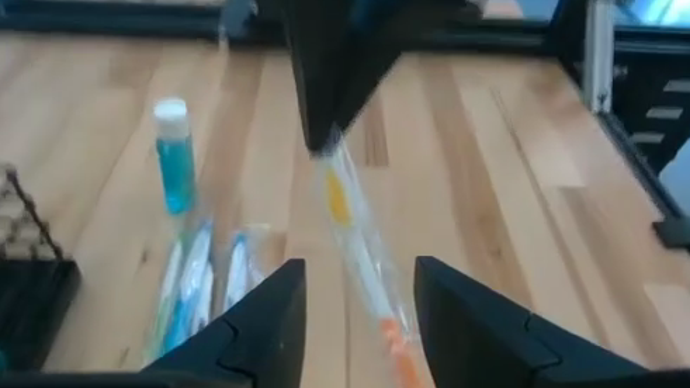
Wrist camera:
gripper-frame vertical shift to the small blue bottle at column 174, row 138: Down by 21 millimeters.
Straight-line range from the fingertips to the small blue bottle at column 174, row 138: 241 millimeters.
